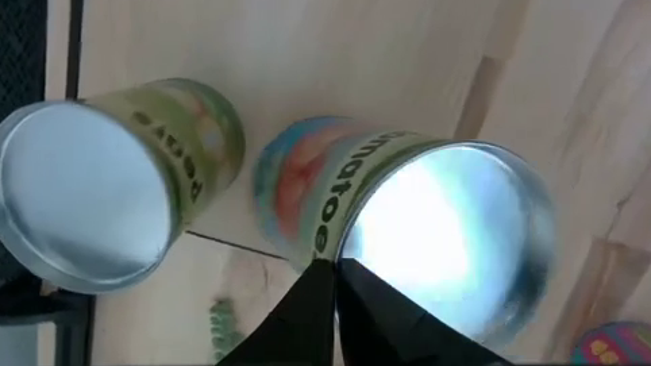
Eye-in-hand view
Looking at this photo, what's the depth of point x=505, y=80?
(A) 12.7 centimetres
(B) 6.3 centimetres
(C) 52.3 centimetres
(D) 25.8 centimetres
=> D
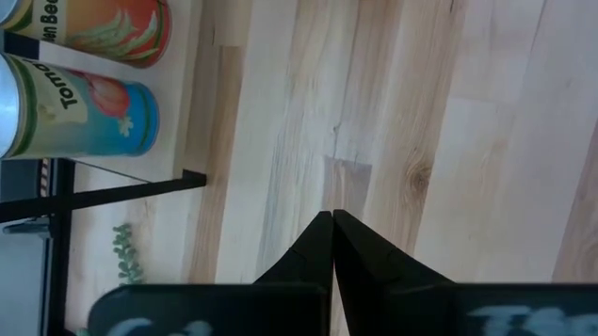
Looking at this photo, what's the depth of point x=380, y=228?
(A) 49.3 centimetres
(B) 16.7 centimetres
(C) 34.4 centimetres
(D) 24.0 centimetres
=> D
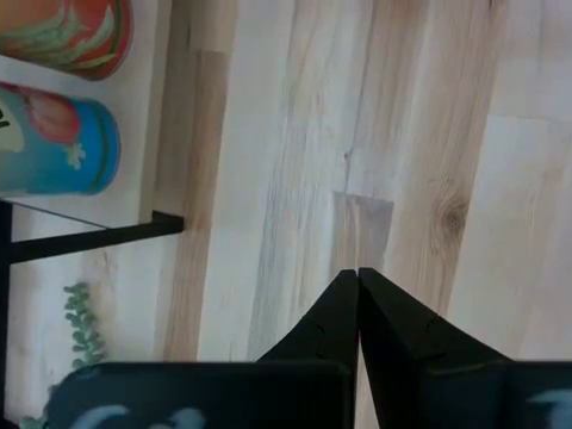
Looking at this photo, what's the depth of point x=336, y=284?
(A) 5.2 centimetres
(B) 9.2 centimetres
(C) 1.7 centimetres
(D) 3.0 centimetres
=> B
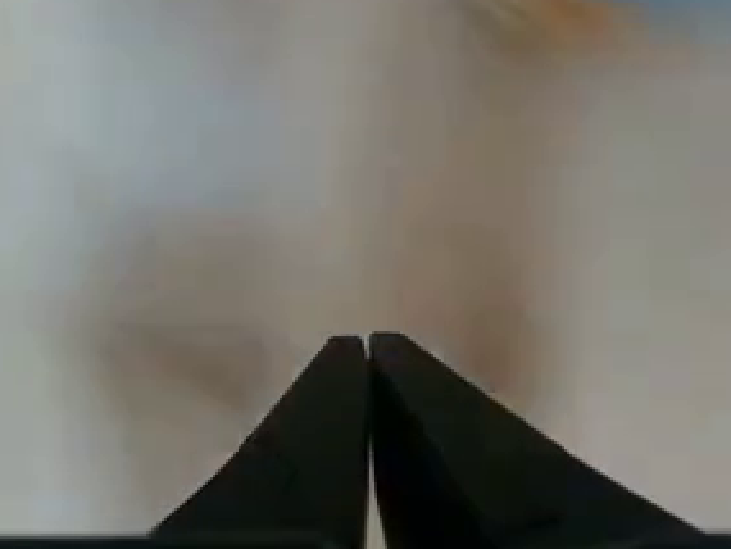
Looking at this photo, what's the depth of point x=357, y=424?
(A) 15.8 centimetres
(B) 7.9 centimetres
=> B
